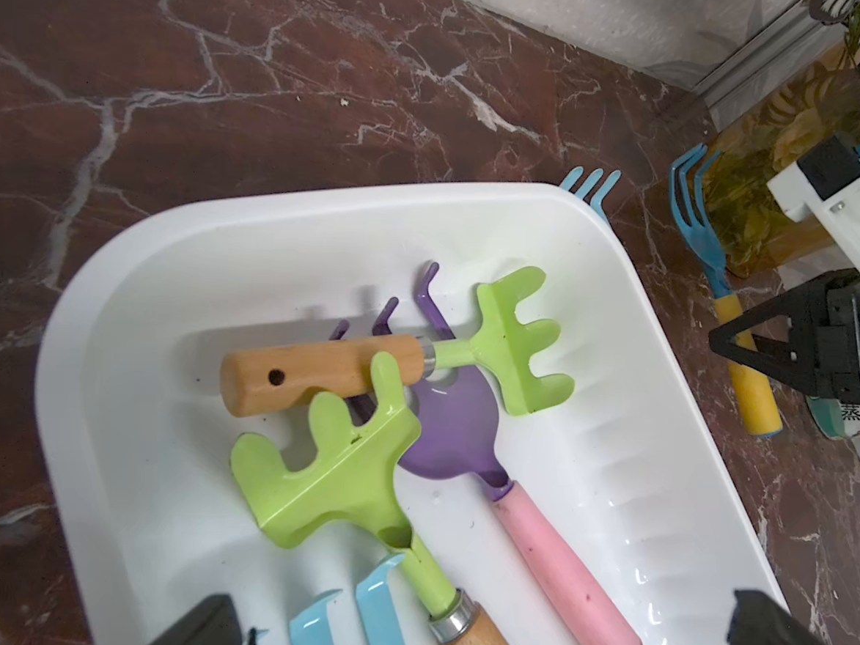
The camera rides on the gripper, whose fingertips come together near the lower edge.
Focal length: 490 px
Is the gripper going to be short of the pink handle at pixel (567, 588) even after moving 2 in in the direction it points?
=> yes
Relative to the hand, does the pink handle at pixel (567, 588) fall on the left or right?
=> right
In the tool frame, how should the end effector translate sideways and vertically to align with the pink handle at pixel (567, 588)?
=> 1.6 in right and 4.7 in down
